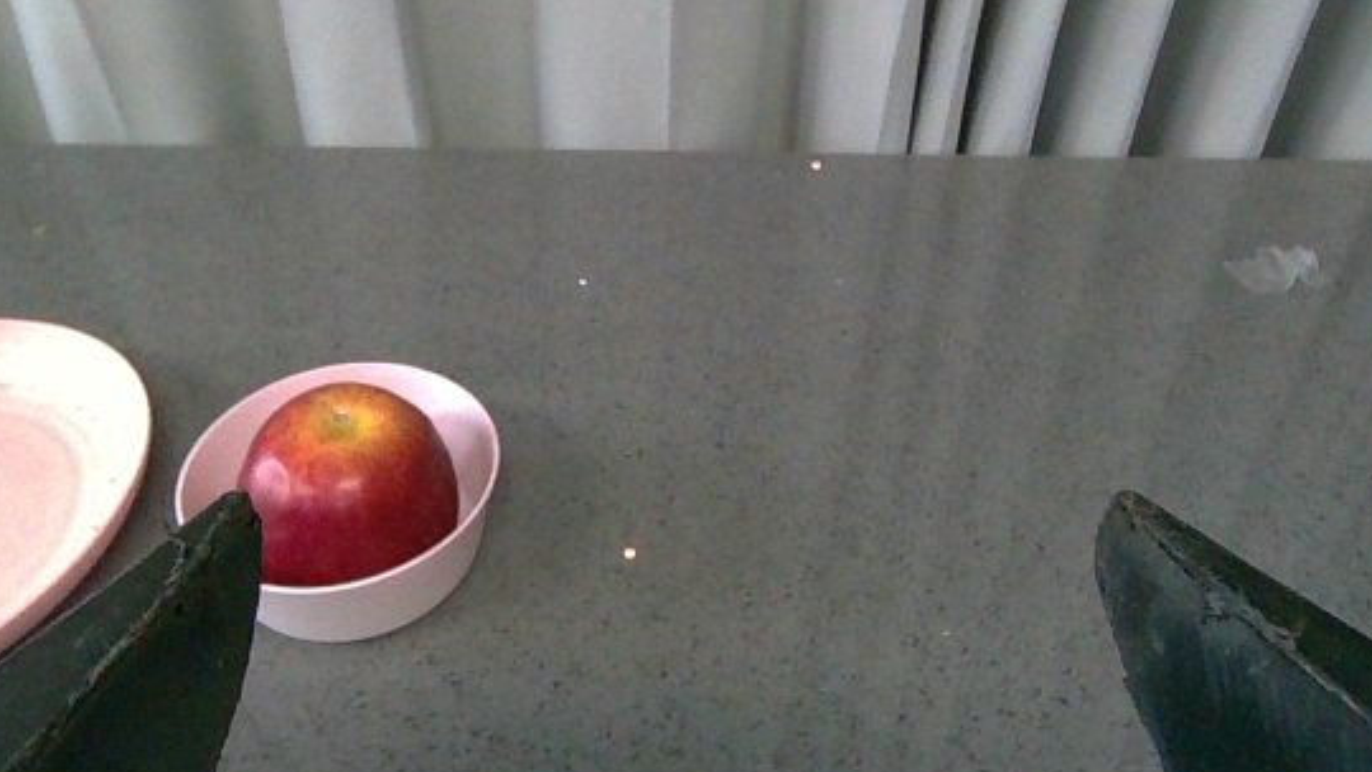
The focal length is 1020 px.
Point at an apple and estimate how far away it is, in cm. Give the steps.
Position in the image: (349, 478)
Opposite edges: (324, 387), (371, 575)
Apparent size = √((371 - 324)² + (575 - 387)²) = 194 px
Real size ≈ 7.0 cm
Depth = focal length · real size / apparent size = 1020 · 7.0 / 194 = 36.8 cm
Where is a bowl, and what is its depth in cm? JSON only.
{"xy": [359, 610], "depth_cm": 35.8}
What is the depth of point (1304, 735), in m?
0.074
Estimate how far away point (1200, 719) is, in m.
0.085
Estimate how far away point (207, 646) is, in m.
0.087
